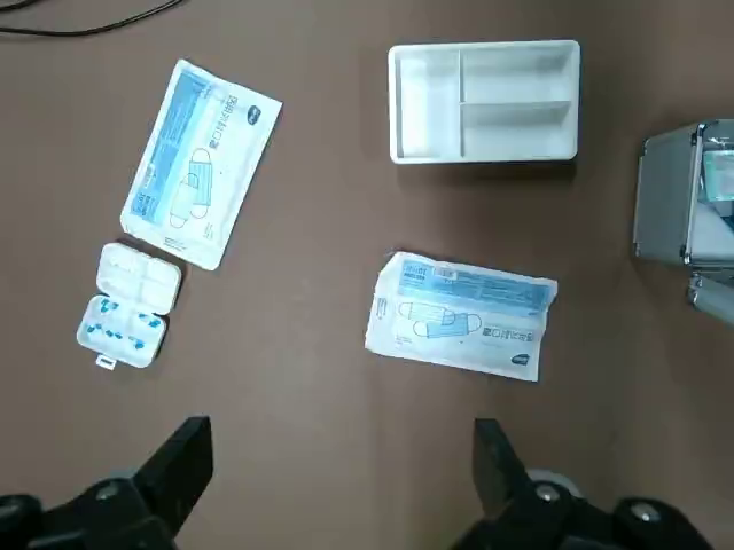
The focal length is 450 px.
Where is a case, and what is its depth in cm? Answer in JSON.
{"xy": [684, 229], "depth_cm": 49.2}
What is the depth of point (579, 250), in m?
0.605
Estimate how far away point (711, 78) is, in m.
0.573
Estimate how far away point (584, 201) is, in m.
0.597
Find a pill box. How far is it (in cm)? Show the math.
Pixel: (123, 325)
Edge pixels: (110, 368), (145, 254)
Size in the image = sqrt((145 - 110)^2 + (368 - 254)^2) = 119 px
Actual size ≈ 17.3 cm
Depth = focal length * actual size / size in the image = 450 * 17.3 / 119 = 65.4 cm
